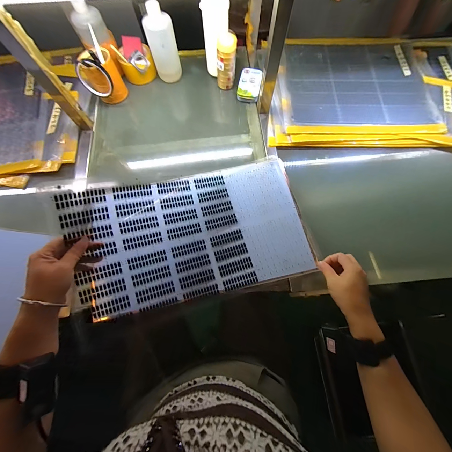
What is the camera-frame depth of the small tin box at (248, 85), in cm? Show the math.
Opposite edges: (252, 68), (246, 101)
Physical size across the line of sight ~ 10.3 cm
Size in pixels = sqrt((252 - 246)**2 + (101 - 68)**2) = 34 px
Focal length ~ 200 px
Depth = focal length * physical size / size in pixels = 200 * 10.3 / 34 = 60.6 cm
